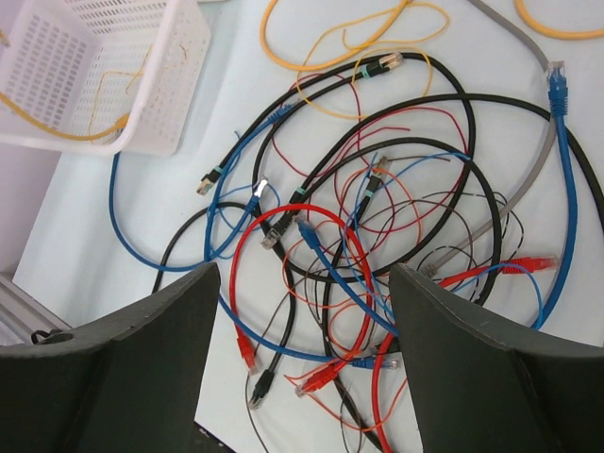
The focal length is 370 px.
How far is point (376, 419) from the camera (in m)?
0.32
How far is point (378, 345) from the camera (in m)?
0.34
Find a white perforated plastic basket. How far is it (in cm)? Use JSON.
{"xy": [70, 44], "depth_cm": 61.7}
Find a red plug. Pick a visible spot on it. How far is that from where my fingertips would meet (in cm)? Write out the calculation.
Where the fingertips would meet: pixel (303, 270), depth ~ 14.9 cm
Red plug: pixel (246, 349), depth ~ 39.5 cm
Forward = object depth - fingertip depth = 39.5 - 14.9 = 24.6 cm
Right of the fingertips ~ -6.2 cm
Down from the fingertips ~ 11.3 cm
Distance = sqrt(forward**2 + right**2 + down**2) = sqrt(24.6**2 + (-6.2)**2 + 11.3**2) = 27.8 cm
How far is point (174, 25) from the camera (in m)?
0.42
